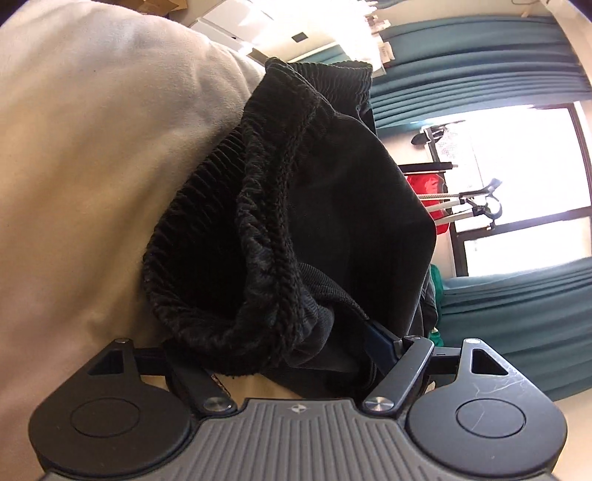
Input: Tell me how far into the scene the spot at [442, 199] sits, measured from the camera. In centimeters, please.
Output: 132.6
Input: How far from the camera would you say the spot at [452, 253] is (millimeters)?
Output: 1827
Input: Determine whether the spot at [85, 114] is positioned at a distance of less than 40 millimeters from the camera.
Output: no
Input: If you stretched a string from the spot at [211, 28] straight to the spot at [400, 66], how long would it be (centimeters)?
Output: 136.0
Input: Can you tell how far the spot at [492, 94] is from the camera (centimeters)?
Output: 128.7
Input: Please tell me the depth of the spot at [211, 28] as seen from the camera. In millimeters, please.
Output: 802
